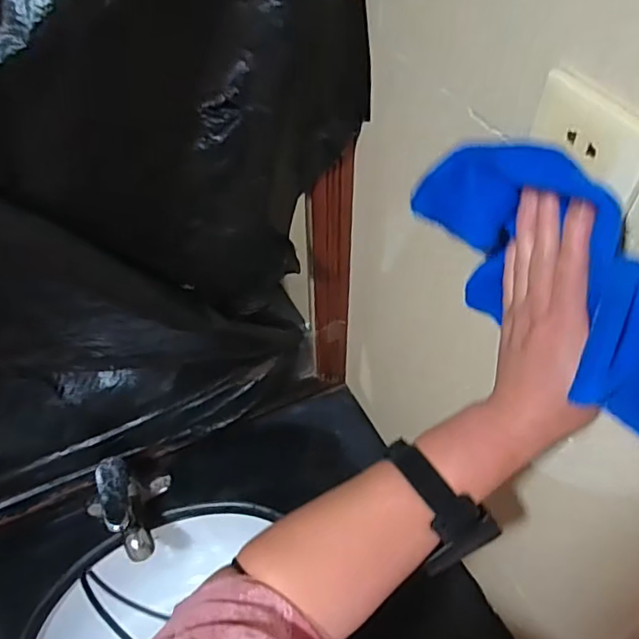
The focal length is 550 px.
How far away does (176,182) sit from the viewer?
0.554m

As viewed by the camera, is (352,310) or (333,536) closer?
(333,536)

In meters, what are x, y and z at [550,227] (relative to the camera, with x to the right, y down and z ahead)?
(0.148, -0.057, 0.369)

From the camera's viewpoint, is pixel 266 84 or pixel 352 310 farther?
pixel 352 310

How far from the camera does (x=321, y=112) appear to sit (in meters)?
0.586

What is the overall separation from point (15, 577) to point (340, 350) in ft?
1.995

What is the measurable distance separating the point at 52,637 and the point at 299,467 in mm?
423

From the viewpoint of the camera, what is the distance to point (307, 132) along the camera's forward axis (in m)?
0.590

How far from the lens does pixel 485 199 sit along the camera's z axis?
401 millimetres

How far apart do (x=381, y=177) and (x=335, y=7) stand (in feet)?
0.565

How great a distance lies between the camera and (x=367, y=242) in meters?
0.727

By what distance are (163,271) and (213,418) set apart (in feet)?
1.042

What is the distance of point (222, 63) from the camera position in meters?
0.510

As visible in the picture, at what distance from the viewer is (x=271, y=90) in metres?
0.535

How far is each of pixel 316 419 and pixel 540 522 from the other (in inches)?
17.02

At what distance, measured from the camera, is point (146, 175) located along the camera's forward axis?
1.761ft

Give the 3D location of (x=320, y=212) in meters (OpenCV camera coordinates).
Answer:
(0.001, -0.124, 0.680)

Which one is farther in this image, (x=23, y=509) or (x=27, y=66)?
(x=23, y=509)

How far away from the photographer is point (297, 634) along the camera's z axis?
33.9cm

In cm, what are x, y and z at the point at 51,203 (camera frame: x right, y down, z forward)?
(-23.5, -10.0, 49.6)

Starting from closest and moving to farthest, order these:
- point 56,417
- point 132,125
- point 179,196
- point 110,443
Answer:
point 132,125, point 179,196, point 56,417, point 110,443

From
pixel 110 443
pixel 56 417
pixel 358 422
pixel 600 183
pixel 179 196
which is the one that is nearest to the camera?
pixel 600 183

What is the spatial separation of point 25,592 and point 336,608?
678 mm
